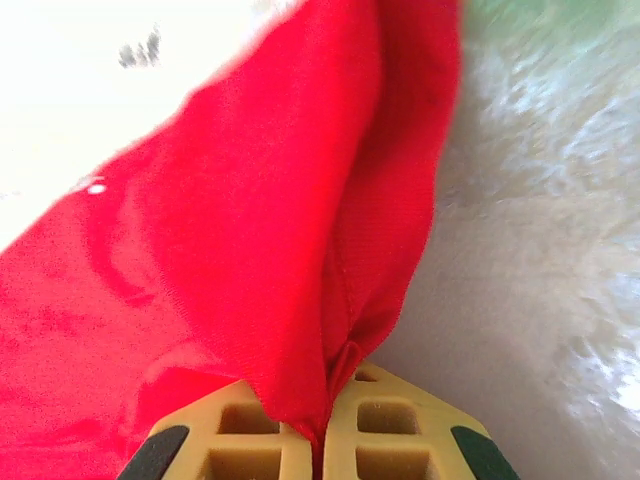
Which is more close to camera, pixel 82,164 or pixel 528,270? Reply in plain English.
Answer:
Going with pixel 528,270.
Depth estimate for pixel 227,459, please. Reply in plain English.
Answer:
I'd estimate 6.0 centimetres.
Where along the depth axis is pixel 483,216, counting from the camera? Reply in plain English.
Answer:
12.7 centimetres from the camera.
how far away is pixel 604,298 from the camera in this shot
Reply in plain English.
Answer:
Its depth is about 11.5 centimetres.
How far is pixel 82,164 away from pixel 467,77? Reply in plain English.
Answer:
19.7 centimetres or so.
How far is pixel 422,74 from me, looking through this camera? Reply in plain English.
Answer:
Close to 12.1 centimetres.
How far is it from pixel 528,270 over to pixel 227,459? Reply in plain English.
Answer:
It's about 10.5 centimetres.
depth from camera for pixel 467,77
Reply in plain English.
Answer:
Roughly 12.4 centimetres.
